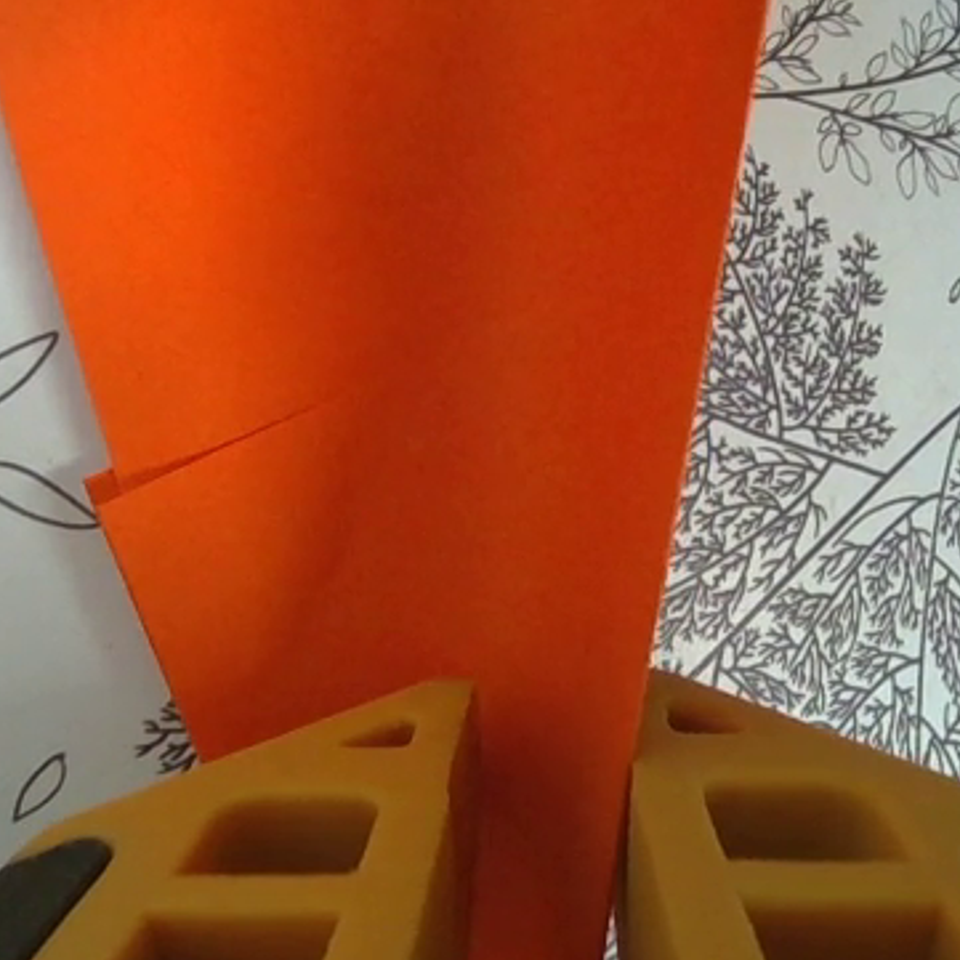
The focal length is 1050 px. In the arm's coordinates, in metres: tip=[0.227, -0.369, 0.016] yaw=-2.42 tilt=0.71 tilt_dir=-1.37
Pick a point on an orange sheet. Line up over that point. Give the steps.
Orange sheet: pixel (376, 147)
Going straight down, the gripper lands at: (541, 725)
Error right in the picture ≈ -0.015 m
Error up in the picture ≈ 0.053 m
Picture right, in the arm's axes = (cos(yaw), sin(yaw)) = (cos(-2.42), sin(-2.42)) = (-0.751, -0.661)
Picture up, in the arm's axes = (-sin(yaw), cos(yaw)) = (0.661, -0.751)
Move = error right × picture right + error up × picture up = -0.015 × (-0.751, -0.661) + 0.053 × (0.661, -0.751) = (0.046, -0.030) m
Goal = tip + move = (0.227, -0.369) + (0.046, -0.030) = (0.273, -0.399) m
Distance to move = √(0.046² + (-0.030)²) = 0.055 m
Lined up before moving (within 0.02 m)? 0.055 ≥ 0.02, so no
